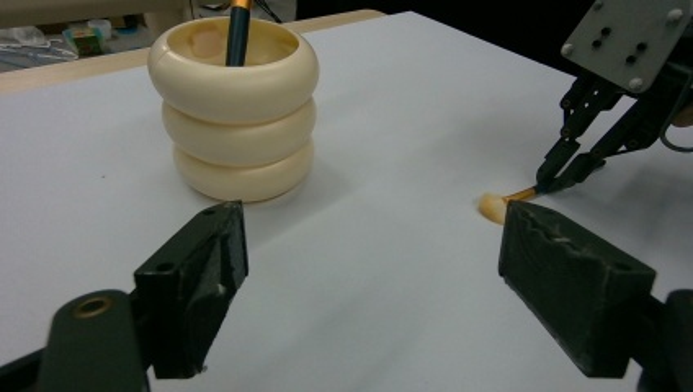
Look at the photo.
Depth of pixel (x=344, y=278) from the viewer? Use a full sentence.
Pixel (x=344, y=278) has a depth from the camera of 8.6 inches.
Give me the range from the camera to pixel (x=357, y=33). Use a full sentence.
The distance from the camera to pixel (x=357, y=33) is 20.8 inches.
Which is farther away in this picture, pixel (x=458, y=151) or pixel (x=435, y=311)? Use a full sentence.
Ranking pixel (x=458, y=151) and pixel (x=435, y=311) by depth, the farther comes out as pixel (x=458, y=151).
